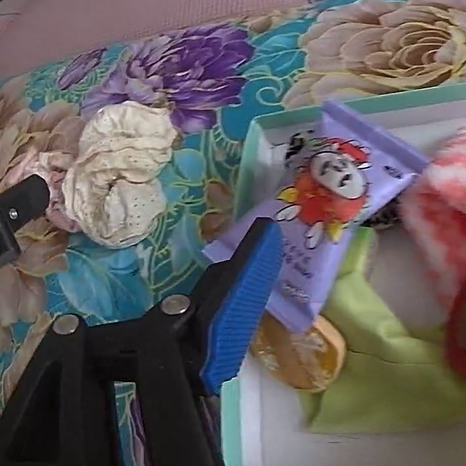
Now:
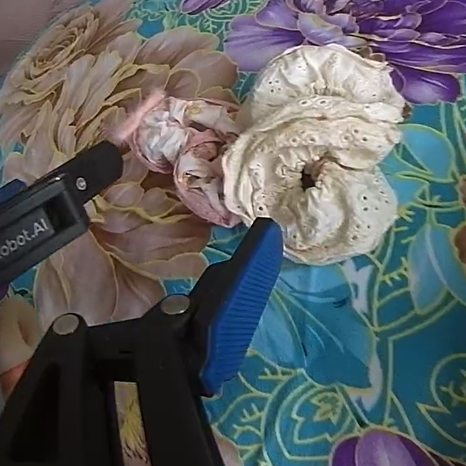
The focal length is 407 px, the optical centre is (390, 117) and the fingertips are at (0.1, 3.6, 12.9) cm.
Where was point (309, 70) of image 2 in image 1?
[111, 121]
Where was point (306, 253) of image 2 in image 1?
[110, 239]
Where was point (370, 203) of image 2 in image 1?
[139, 201]
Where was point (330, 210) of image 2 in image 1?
[117, 208]
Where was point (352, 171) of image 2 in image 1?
[135, 183]
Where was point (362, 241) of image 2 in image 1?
[136, 227]
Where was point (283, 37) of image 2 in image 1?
[117, 99]
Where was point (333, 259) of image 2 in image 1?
[126, 242]
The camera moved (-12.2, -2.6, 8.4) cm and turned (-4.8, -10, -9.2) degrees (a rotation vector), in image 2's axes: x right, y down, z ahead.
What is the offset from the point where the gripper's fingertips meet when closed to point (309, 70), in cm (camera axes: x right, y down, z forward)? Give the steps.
Same point in image 1: (111, 121)
Lens distortion: too large to triangulate
Depth by eye ≈ 20.9 cm
Right of the camera = (x - centre x) * depth / focal length = (309 - 390) * 20.9 / 407 = -4.2 cm
Down from the camera = (y - centre y) * depth / focal length = (70 - 117) * 20.9 / 407 = -2.4 cm
From the fingertips = (right, down, depth) - fingertips = (-4.2, -2.4, 20.9) - (0.1, 3.6, 12.9) = (-4.3, -6.0, 8.0) cm
Between the fingers? no
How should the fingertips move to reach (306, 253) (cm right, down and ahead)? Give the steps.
Same point in image 1: (110, 239)
Lens distortion: too large to triangulate
Depth by eye ≈ 17.3 cm
Right of the camera ≈ -3.7 cm
Down from the camera ≈ 6.1 cm
From the fingertips = (right, down, depth) - fingertips = (-3.7, 6.1, 17.3) - (0.1, 3.6, 12.9) = (-3.8, 2.5, 4.4) cm
Between the fingers? no
